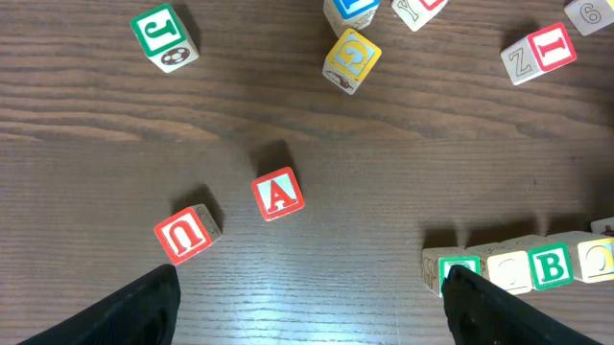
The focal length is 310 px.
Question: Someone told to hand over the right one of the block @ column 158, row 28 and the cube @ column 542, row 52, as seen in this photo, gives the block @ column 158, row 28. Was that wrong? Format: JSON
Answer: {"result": "yes"}

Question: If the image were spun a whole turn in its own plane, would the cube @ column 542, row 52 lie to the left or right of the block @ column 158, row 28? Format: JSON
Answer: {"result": "right"}

